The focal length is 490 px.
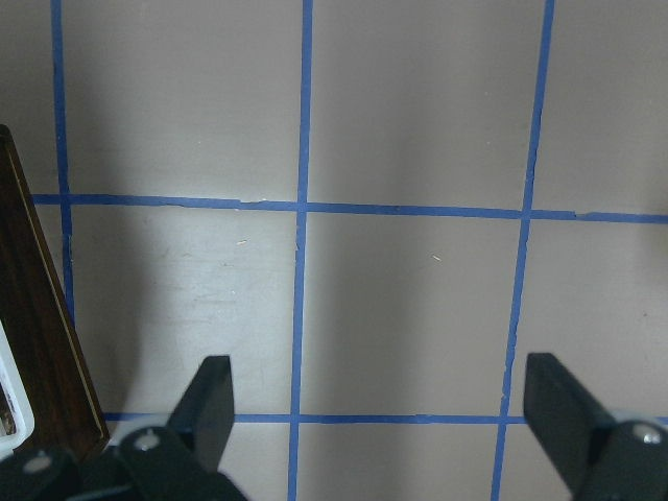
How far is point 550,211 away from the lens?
1.695ft

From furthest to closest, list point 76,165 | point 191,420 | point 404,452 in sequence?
point 404,452 → point 76,165 → point 191,420

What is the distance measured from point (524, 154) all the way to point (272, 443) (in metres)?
0.41

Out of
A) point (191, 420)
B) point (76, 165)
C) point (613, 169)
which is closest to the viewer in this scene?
point (191, 420)

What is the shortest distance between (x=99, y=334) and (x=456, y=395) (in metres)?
0.39

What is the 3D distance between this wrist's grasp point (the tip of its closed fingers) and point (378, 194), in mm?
357

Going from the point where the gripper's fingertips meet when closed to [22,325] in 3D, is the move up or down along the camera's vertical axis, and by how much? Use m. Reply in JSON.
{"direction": "down", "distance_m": 0.029}

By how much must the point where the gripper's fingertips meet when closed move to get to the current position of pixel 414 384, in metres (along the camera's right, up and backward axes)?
(0.069, -0.112, -0.383)

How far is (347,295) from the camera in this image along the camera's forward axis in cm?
52.0

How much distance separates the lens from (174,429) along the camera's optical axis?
10.9cm

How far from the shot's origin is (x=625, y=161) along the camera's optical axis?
20.16 inches

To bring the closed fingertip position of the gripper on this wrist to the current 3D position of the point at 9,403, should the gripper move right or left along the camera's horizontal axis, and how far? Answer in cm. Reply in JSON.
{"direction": "left", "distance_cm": 25.2}

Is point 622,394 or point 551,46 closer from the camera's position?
point 551,46

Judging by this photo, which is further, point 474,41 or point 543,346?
point 543,346

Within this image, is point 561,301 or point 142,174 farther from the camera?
point 561,301

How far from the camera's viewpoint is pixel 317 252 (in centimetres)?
51.0

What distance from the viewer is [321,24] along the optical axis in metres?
0.47

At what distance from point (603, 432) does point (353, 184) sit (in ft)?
1.35

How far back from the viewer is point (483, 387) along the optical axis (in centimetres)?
54.8

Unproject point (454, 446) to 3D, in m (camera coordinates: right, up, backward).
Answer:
(0.128, -0.226, -0.558)

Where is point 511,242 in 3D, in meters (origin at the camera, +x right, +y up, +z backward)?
(0.180, 0.006, -0.520)

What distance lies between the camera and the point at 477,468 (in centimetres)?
56.5

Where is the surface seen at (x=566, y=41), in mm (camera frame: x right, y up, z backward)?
(224, 208, -487)

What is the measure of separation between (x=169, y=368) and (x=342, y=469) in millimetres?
224

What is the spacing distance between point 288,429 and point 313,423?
0.094ft

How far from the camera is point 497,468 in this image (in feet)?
1.86

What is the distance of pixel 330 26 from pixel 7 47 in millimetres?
305
